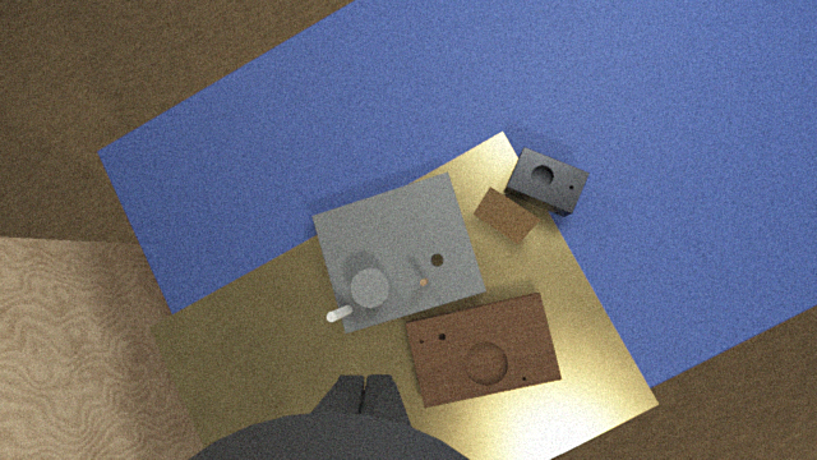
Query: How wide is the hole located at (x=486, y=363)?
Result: 4.5 cm
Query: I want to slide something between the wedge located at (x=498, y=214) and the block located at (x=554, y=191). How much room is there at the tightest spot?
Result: 1.2 cm
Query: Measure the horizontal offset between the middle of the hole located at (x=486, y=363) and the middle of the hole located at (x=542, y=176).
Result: 20.4 cm
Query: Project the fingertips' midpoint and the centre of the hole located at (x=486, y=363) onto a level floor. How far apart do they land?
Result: 8.6 cm
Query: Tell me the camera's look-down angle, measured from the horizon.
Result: 83°
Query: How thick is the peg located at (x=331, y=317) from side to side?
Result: 1.0 cm
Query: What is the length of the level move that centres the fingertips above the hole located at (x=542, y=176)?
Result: 17.3 cm
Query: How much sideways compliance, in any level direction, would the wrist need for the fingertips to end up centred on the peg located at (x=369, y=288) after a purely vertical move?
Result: 6.6 cm
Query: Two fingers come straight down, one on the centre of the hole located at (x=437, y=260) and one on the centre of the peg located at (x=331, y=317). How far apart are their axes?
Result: 11.2 cm
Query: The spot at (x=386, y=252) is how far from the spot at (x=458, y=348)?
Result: 12.8 cm
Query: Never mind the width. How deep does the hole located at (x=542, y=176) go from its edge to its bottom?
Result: 1.5 cm
